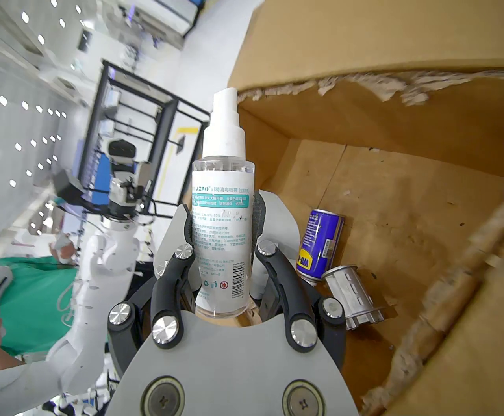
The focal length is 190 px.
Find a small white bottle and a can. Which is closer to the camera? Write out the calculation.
Small white bottle: pixel (223, 177), depth ~ 10.1 cm
Can: pixel (324, 227), depth ~ 25.2 cm
Compare the depths: 10.1 < 25.2
Closer: small white bottle
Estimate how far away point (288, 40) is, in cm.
18.9
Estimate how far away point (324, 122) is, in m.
0.240
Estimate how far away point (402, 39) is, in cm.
10.8
